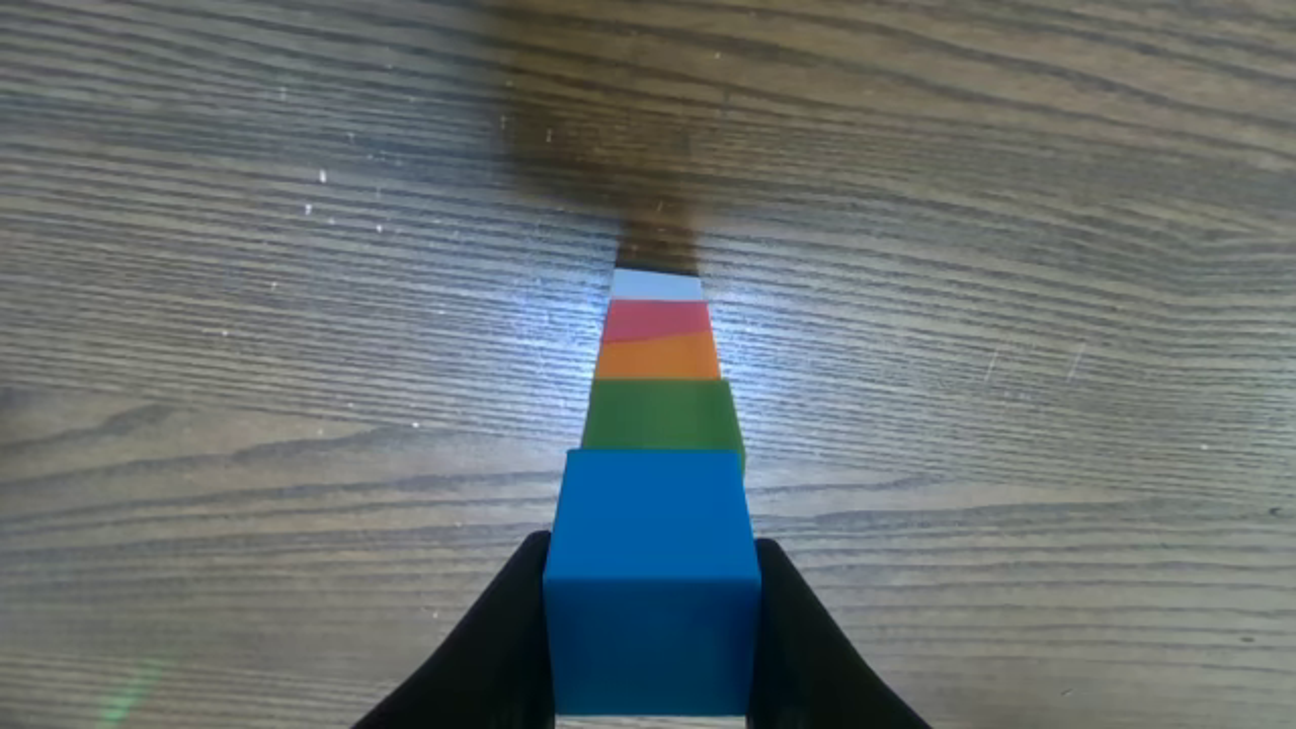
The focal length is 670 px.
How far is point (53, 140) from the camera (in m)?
0.185
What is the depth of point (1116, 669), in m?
0.261
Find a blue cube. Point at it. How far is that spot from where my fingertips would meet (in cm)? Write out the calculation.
Where the fingertips would meet: at (646, 575), depth ~ 9.9 cm
Blue cube: at (651, 570), depth ~ 7.7 cm
Forward = object depth - fingertip depth = 7.7 - 9.9 = -2.2 cm
Right of the fingertips ~ 0.0 cm
Down from the fingertips ~ -0.7 cm
Distance = sqrt(forward**2 + right**2 + down**2) = sqrt((-2.2)**2 + 0.0**2 + (-0.7)**2) = 2.3 cm
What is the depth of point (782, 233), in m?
0.192
